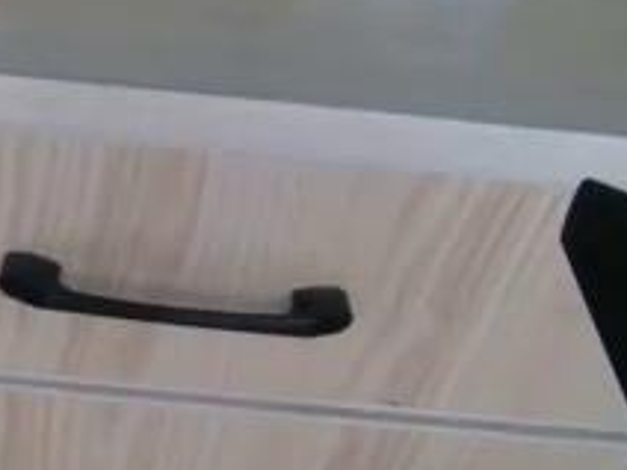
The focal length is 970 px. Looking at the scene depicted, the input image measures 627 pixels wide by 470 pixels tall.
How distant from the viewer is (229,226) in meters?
0.341

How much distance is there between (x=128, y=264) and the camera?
0.347 m

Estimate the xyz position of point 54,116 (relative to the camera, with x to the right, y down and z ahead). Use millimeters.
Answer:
(-81, -37, 299)

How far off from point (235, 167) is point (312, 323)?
0.067 meters

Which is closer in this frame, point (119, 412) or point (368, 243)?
point (368, 243)

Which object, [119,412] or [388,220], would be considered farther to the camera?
[119,412]

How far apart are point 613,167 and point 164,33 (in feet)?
0.502

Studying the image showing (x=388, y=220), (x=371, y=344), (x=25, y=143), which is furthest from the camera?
(x=371, y=344)

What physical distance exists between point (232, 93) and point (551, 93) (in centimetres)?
11.3

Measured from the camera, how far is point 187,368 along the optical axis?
388mm

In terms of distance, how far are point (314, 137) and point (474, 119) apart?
0.051 metres

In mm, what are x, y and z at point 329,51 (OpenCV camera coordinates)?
(5, -62, 341)

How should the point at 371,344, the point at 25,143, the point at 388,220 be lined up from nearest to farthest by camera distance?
the point at 25,143 → the point at 388,220 → the point at 371,344

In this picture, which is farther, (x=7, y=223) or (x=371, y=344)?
(x=371, y=344)

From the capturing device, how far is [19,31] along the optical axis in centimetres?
31.1

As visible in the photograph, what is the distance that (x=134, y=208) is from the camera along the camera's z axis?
13.05 inches

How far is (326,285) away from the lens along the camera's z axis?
365 mm

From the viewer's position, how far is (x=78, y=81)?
0.976 ft

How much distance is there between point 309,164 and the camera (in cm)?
32.8

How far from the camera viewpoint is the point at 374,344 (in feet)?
1.274

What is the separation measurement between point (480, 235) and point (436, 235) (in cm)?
1.5

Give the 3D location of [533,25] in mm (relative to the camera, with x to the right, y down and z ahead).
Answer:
(80, -77, 386)

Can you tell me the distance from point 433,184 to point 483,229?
1.12 inches
